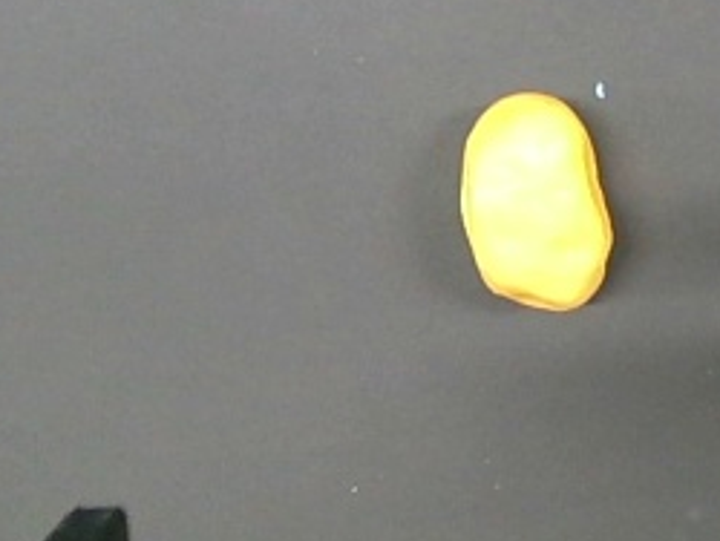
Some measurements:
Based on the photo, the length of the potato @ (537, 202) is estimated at 0.091 meters.
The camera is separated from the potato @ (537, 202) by 0.449 meters.
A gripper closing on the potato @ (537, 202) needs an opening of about 0.059 meters.
